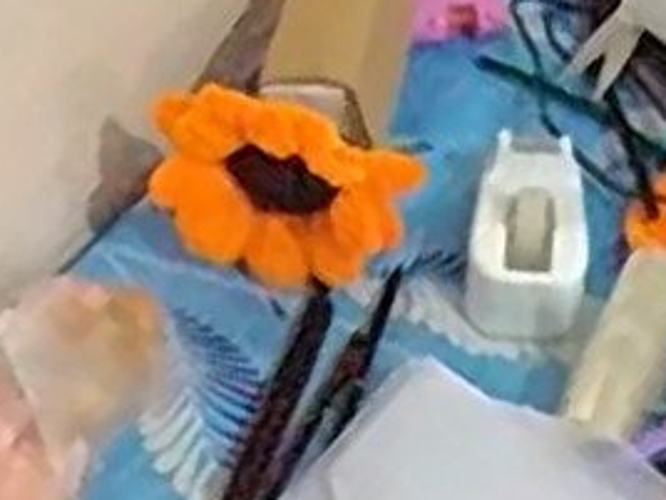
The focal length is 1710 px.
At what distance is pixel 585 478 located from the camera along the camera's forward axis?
2.301 feet

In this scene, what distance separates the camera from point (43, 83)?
77.7 centimetres

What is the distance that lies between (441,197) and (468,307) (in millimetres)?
79

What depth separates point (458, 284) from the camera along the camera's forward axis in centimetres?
80.8

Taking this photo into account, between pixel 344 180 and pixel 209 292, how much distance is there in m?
0.098

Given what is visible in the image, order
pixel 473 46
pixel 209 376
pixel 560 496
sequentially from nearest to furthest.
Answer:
1. pixel 560 496
2. pixel 209 376
3. pixel 473 46

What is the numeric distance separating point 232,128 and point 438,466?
0.566 ft

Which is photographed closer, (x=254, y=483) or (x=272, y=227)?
(x=254, y=483)

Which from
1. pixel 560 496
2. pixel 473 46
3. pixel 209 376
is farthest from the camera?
pixel 473 46

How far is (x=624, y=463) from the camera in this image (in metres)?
0.703

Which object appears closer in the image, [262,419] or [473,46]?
[262,419]

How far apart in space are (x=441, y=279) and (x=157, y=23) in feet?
0.596

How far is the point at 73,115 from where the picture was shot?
2.636 ft

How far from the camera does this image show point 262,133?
74.2 centimetres

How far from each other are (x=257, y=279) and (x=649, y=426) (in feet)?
0.665

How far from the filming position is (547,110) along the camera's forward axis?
0.887 m

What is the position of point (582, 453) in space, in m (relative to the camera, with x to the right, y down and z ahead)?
(0.104, 0.085, 0.705)

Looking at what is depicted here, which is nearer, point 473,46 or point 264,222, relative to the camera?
point 264,222

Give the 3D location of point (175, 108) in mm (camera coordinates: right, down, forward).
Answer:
(-69, -63, 765)

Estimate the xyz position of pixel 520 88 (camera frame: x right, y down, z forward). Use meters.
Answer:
(0.099, -0.085, 0.896)

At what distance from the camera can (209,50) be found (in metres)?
0.874

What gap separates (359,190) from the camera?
75.6 centimetres

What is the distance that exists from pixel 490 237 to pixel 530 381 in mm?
69
